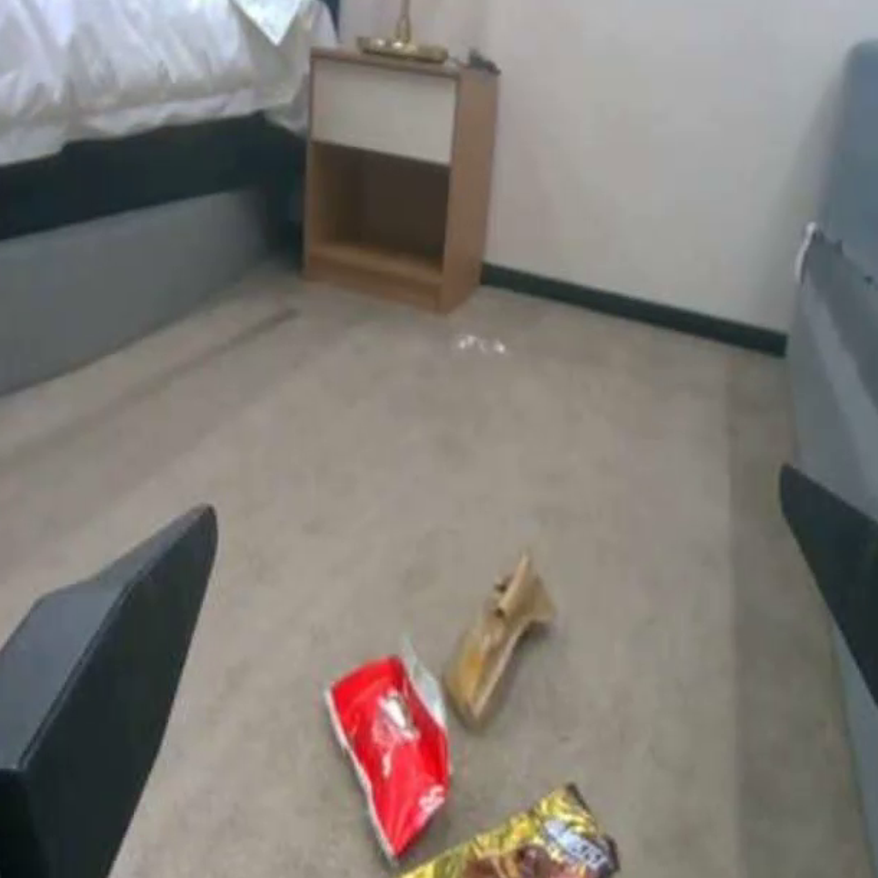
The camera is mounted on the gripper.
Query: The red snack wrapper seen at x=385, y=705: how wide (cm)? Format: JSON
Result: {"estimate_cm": 8.7}
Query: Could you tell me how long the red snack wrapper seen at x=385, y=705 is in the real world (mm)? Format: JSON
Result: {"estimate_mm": 144}
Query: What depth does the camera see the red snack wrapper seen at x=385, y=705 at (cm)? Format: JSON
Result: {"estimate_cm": 63.9}
